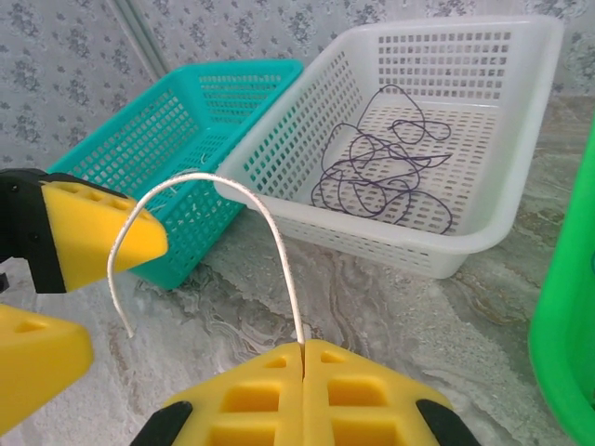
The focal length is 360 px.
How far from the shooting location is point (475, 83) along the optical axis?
1.528 ft

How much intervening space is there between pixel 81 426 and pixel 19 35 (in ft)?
2.005

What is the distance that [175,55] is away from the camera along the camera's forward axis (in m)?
0.769

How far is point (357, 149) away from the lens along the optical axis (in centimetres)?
48.7

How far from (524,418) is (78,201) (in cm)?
31.2

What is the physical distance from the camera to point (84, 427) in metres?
0.333

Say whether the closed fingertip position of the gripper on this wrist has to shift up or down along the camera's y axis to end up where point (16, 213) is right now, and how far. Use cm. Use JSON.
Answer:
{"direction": "up", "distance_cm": 4.0}

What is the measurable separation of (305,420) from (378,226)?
215 mm

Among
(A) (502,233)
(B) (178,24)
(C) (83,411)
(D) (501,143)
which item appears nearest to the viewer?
(A) (502,233)

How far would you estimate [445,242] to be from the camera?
24.0 cm

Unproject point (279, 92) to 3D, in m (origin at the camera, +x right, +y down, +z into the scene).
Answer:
(-0.023, -0.153, 0.423)

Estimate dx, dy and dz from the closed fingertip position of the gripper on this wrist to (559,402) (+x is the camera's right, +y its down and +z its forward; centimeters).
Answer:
(12.5, 5.1, 8.1)

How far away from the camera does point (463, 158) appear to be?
1.390 ft

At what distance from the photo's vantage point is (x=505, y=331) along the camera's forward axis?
293 millimetres

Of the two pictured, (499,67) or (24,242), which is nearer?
(24,242)

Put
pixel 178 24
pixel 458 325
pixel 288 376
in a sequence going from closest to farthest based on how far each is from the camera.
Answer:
pixel 288 376, pixel 458 325, pixel 178 24

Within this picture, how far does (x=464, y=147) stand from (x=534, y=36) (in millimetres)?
136

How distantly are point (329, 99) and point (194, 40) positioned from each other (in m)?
0.393

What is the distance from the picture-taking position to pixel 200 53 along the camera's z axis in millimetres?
732

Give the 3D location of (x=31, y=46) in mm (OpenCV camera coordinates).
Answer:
(-448, -296, 602)

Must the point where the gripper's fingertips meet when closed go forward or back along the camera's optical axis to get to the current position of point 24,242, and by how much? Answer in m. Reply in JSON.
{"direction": "forward", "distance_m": 0.085}

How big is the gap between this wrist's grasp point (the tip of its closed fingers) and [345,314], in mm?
256

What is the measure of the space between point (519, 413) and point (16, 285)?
599 millimetres

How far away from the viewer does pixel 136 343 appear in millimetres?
380

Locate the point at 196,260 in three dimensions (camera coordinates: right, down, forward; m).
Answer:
(-0.117, 0.043, 0.414)

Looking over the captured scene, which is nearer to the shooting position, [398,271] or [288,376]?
[288,376]
